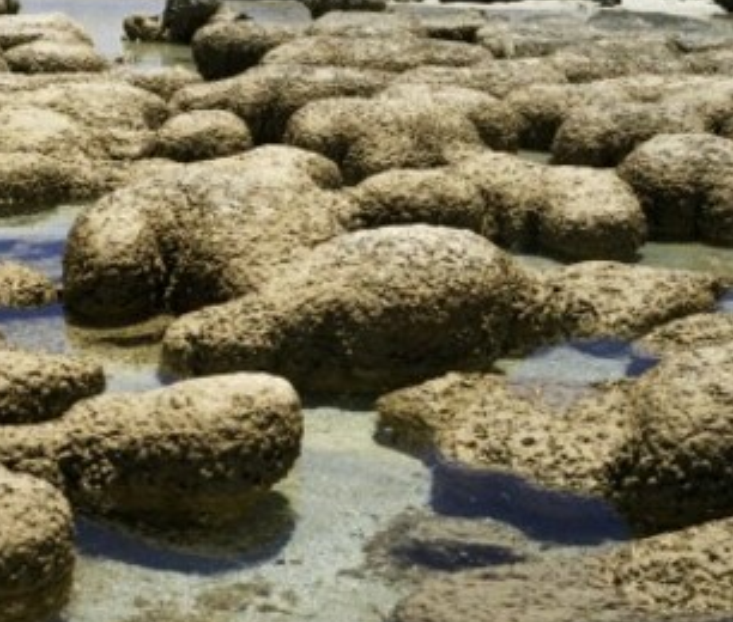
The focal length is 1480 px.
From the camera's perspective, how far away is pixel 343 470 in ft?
11.8

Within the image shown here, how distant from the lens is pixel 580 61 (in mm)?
8669

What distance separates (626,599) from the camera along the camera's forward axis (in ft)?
9.57

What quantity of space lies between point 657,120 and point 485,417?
11.3ft

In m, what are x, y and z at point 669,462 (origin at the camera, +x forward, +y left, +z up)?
(3.35, -0.66, -0.33)

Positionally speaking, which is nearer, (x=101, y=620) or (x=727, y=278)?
(x=101, y=620)

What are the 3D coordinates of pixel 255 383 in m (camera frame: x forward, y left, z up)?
(3.32, 0.25, -0.16)

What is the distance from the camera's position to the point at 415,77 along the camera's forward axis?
306 inches

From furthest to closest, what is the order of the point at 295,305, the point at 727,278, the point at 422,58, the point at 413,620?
the point at 422,58
the point at 727,278
the point at 295,305
the point at 413,620

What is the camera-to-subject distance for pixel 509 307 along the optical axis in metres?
4.37

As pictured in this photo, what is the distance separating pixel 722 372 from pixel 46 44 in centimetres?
634

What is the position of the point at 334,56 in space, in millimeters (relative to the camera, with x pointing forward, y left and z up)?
(8348, 180, 1438)

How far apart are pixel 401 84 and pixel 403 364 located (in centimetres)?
349

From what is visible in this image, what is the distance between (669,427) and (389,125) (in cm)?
308

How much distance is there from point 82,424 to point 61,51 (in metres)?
5.85

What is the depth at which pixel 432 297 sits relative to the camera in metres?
4.04

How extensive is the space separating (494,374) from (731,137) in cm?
298

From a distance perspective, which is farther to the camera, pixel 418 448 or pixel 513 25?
pixel 513 25

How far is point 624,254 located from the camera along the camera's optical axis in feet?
18.5

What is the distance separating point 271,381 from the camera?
132 inches

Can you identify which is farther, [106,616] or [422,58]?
[422,58]

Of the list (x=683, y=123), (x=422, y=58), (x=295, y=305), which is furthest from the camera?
(x=422, y=58)

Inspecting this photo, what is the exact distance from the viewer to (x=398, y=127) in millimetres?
6220
